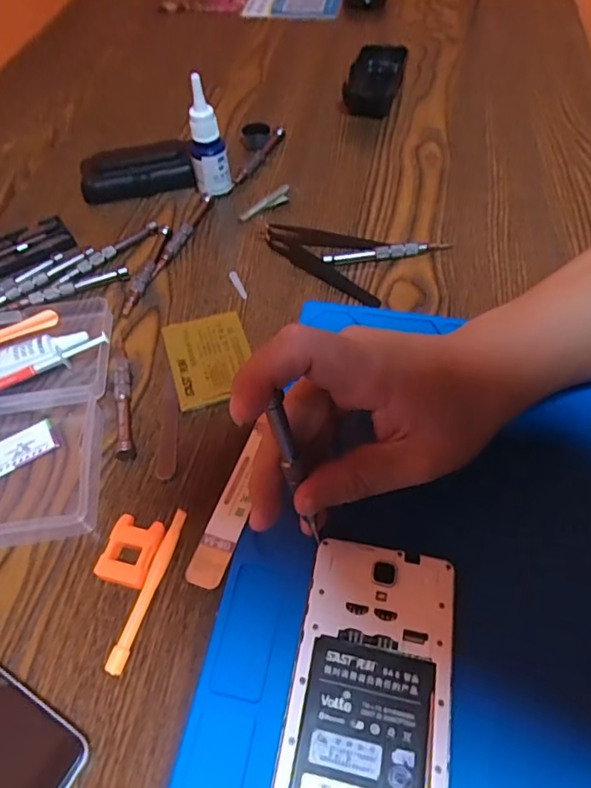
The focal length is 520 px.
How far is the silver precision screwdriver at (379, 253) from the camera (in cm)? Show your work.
Edges: (321, 258), (451, 247)
Actual size parallel to the image plane ~ 10.1 cm
Size in pixels = sqrt((451 - 321)**2 + (258 - 247)**2) = 130 px
Distance from the camera = focal length * actual size / size in pixels = 520 * 10.1 / 130 = 40.4 cm
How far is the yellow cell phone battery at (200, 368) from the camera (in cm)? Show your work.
Edges: (199, 318), (220, 402)
Actual size parallel to the image plane ~ 5.9 cm
Size in pixels = sqrt((220 - 199)**2 + (402 - 318)**2) = 87 px
Distance from the camera = focal length * actual size / size in pixels = 520 * 5.9 / 87 = 35.3 cm
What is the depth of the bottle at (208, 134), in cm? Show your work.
Edges: (193, 71), (217, 197)
Actual size parallel to the image plane ~ 10.6 cm
Size in pixels = sqrt((217 - 193)**2 + (197 - 71)**2) = 128 px
Distance from the camera = focal length * actual size / size in pixels = 520 * 10.6 / 128 = 43.1 cm
